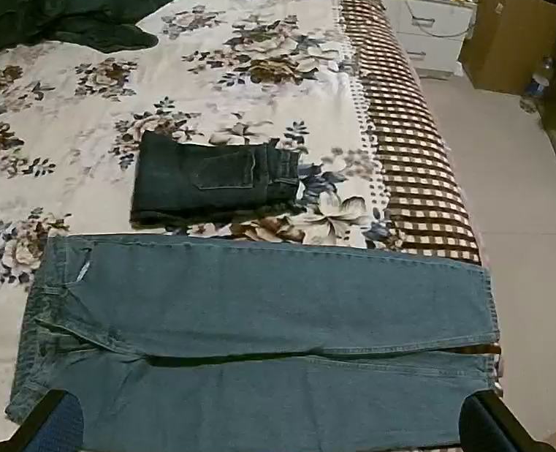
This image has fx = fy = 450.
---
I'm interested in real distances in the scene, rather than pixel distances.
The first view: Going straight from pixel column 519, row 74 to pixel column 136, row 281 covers 173.8 centimeters.
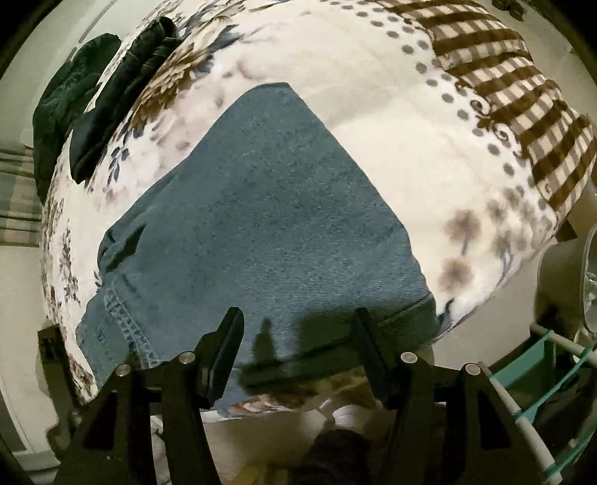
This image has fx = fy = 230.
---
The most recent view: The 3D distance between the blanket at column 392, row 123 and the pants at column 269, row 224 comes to 11.4 centimeters.
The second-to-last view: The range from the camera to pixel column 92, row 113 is 89.6 centimeters.
